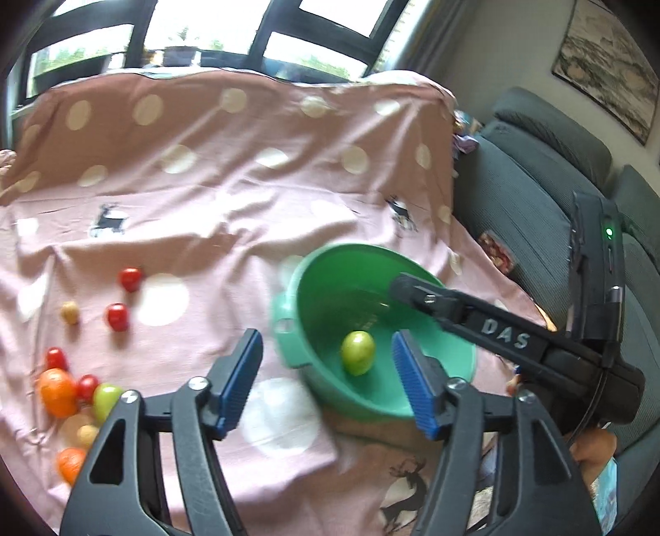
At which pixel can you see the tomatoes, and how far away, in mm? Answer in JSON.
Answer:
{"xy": [118, 316], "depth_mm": 181}

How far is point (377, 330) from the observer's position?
30.8 centimetres

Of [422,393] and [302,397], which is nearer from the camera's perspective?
[422,393]

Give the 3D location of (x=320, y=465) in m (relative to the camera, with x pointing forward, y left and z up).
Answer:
(0.151, 0.008, -0.149)

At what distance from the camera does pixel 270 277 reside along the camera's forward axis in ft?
0.929

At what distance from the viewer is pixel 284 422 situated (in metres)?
0.178

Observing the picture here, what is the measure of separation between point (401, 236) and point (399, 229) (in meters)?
0.021

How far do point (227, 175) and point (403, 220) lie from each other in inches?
15.21

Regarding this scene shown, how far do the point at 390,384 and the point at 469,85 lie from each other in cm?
140.1

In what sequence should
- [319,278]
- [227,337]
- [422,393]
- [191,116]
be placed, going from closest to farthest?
1. [422,393]
2. [227,337]
3. [319,278]
4. [191,116]

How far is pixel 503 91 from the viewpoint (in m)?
0.750

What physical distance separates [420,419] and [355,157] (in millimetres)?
581

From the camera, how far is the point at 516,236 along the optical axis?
22.75 inches

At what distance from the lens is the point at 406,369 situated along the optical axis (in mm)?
96

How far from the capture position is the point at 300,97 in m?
0.519

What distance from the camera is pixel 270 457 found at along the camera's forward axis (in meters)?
0.157

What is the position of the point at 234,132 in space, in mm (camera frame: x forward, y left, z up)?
(449, 204, 290)

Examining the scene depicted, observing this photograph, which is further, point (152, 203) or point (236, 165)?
point (236, 165)
